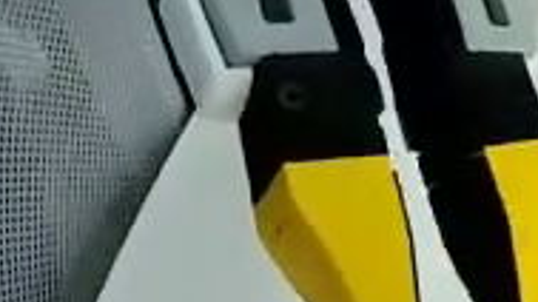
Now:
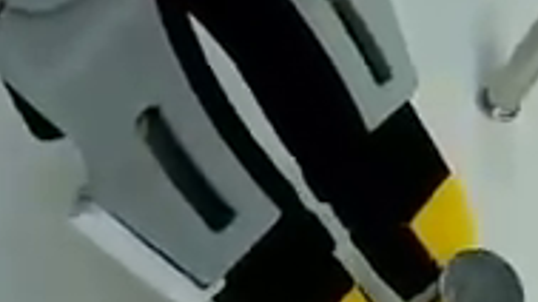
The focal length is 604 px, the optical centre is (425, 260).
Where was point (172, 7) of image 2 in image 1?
moved
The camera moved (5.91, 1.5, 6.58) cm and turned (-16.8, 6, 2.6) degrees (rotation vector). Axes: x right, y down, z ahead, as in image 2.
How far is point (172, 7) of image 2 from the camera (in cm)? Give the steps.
Same point in image 1: it moved, so can't triangulate
Estimated depth ≈ 9.9 cm
